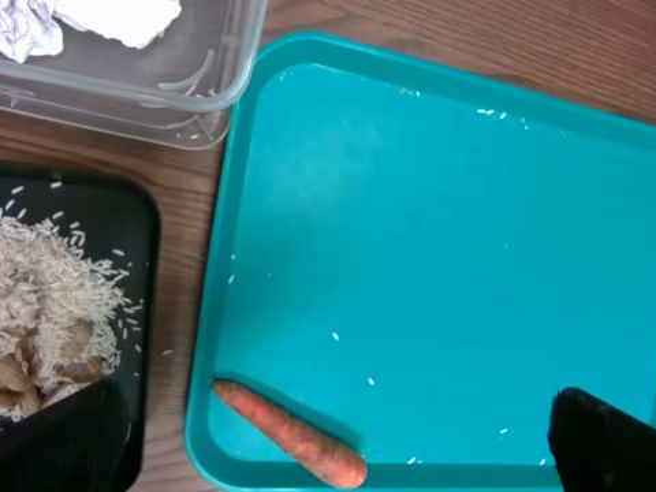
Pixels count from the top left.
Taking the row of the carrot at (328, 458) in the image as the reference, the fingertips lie above it.
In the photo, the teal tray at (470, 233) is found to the right of the gripper.
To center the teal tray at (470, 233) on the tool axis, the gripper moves 10 cm right and 6 cm down.
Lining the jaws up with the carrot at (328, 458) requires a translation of 1 cm left and 19 cm down.
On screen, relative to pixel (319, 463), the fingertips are higher.
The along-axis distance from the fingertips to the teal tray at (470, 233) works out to 23 cm.
